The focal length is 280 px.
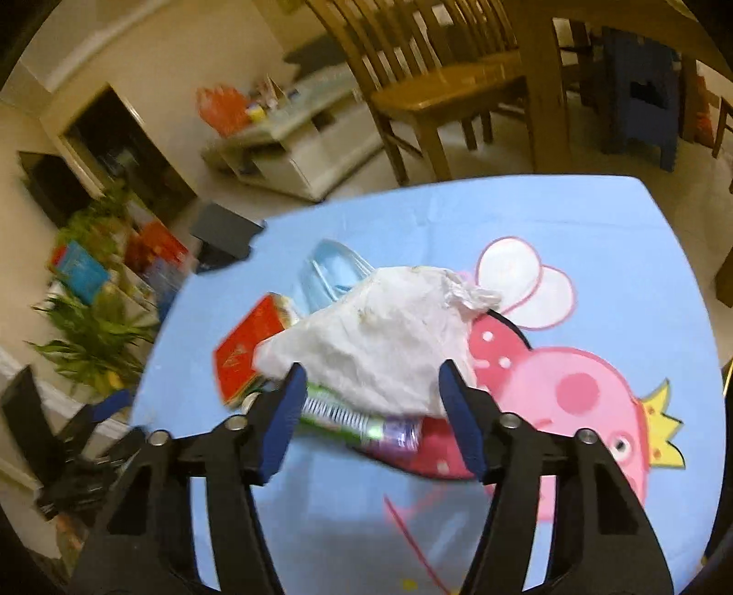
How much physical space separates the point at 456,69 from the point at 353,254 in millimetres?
925

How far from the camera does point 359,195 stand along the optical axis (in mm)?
1202

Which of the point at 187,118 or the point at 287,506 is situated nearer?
the point at 287,506

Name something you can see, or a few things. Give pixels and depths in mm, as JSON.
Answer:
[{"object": "blue face mask", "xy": [328, 273], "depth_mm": 214}, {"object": "red cigarette box", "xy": [243, 353], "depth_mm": 221}, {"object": "blue tablecloth", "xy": [527, 220], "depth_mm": 205}, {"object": "crumpled white tissue", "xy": [380, 339], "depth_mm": 142}]

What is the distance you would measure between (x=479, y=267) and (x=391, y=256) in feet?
0.26

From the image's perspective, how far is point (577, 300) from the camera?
0.16m

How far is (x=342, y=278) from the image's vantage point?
0.21 meters

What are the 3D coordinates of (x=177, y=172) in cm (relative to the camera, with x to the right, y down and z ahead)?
(-213.9, -135.8, 235.9)

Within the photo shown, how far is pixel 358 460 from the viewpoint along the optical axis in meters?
0.16

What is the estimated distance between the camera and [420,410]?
127mm

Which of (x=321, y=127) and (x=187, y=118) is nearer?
(x=321, y=127)

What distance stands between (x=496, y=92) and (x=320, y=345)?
747mm

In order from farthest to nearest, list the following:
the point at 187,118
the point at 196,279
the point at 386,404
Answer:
the point at 187,118 > the point at 196,279 > the point at 386,404

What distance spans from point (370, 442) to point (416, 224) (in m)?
0.19

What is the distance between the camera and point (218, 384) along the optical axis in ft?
0.73

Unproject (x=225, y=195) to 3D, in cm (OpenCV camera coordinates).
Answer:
(-128.4, -88.6, 215.4)

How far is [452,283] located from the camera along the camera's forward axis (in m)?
0.16

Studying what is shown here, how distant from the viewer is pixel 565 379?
13.5 centimetres
